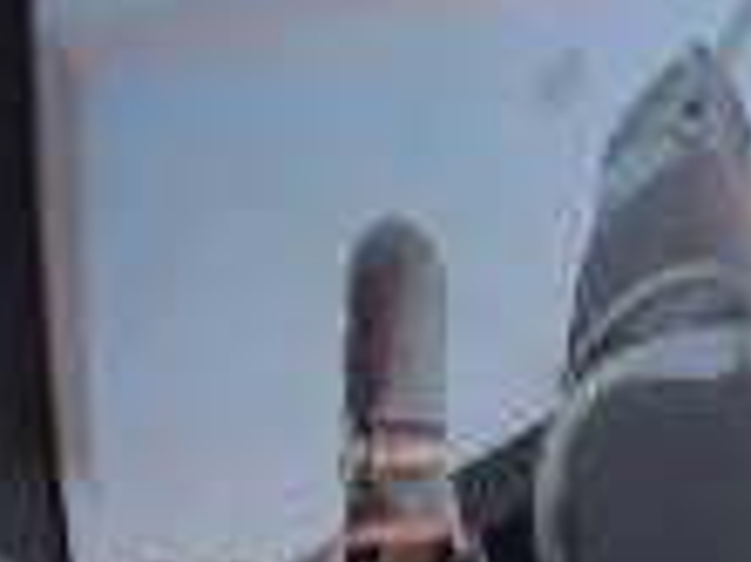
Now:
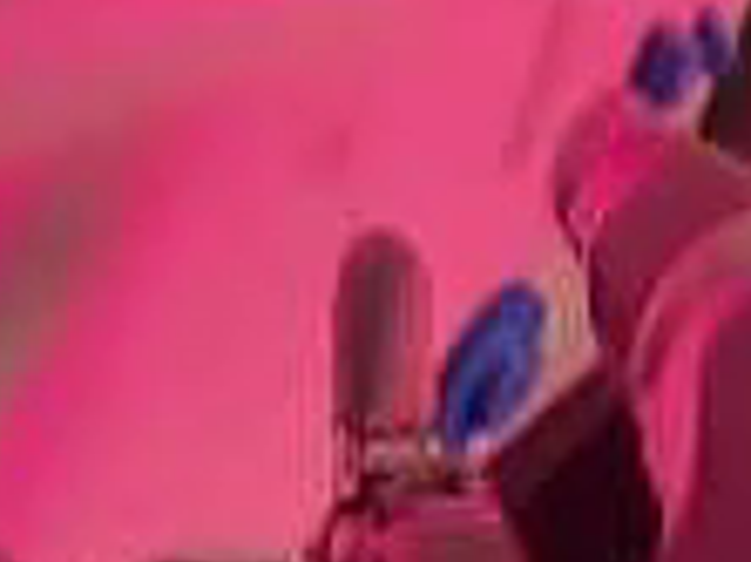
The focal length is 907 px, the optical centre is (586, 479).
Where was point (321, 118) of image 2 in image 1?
[555, 41]
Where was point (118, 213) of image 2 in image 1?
[395, 76]
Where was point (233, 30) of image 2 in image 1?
out of view
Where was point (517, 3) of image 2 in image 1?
out of view
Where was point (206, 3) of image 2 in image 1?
out of view
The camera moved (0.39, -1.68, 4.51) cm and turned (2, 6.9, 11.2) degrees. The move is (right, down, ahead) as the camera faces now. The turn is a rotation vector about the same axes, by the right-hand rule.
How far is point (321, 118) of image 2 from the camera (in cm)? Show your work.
In image 1: (555, 41)
Lens distortion: too large to triangulate
Depth by eye ≈ 18.2 cm
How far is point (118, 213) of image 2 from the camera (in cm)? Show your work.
In image 1: (395, 76)
Lens distortion: too large to triangulate
Depth by eye ≈ 14.8 cm
